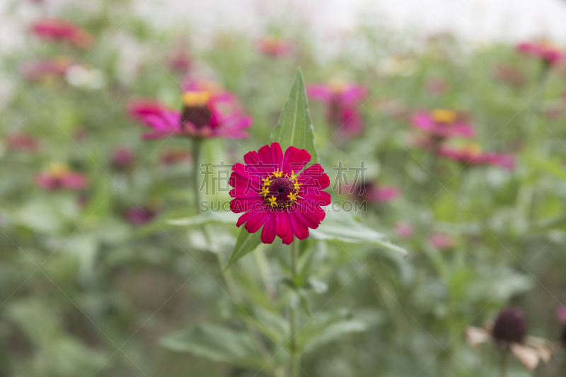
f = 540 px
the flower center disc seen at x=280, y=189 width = 0.7 in
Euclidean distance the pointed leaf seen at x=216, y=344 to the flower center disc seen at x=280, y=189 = 4.6 in
